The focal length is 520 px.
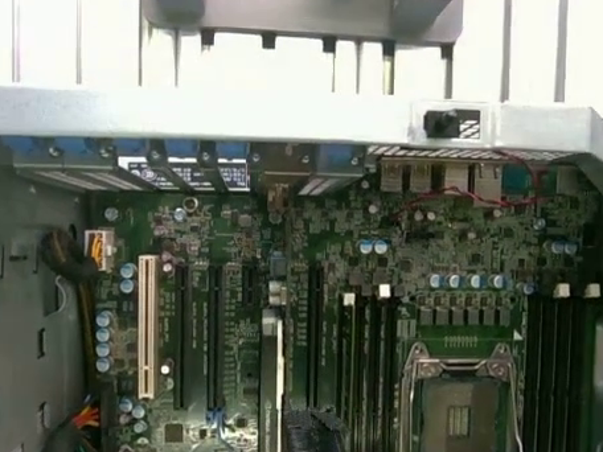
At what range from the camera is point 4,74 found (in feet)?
1.077

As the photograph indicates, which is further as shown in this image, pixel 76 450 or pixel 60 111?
pixel 76 450

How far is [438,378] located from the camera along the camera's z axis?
329 millimetres

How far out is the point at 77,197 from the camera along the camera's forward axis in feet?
0.995

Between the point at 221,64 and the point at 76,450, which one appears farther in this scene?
the point at 221,64

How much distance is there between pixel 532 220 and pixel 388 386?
14.2 cm

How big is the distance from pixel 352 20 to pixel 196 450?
0.965ft

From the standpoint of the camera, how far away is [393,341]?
12.83 inches

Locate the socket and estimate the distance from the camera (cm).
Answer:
(460, 405), 33.1 cm

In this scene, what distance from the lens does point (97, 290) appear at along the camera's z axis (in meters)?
0.314

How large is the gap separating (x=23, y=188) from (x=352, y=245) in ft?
0.615

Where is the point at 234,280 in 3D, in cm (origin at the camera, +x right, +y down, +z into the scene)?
(-4.1, 3.4, 32.1)

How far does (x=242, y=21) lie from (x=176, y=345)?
210 millimetres

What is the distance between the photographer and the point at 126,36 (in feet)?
1.113

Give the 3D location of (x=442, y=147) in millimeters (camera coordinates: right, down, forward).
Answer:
(48, -27, 183)

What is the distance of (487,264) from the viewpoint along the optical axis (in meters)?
0.337

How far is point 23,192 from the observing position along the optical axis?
0.234m

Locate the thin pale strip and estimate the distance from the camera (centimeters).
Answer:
[281, 379], 31.9 centimeters
